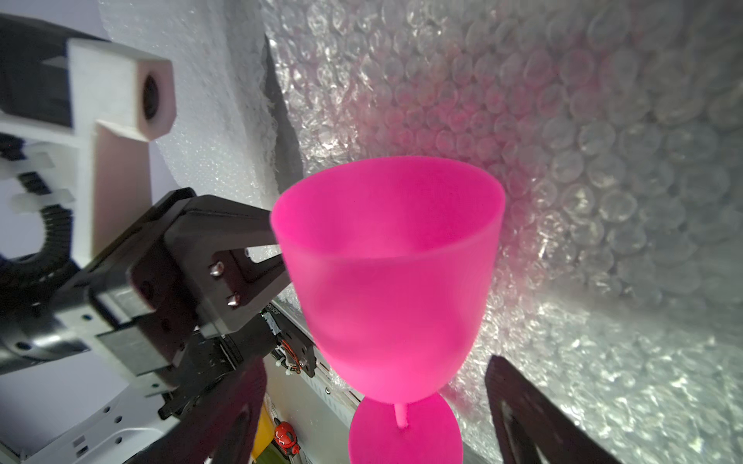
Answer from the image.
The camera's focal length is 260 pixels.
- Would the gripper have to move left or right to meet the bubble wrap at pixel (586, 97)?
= right
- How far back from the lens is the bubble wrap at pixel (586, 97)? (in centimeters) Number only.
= 8.3
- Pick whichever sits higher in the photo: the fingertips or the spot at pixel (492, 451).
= the fingertips
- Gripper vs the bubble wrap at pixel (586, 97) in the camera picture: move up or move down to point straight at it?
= up
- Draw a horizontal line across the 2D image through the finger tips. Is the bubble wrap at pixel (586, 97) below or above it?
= above
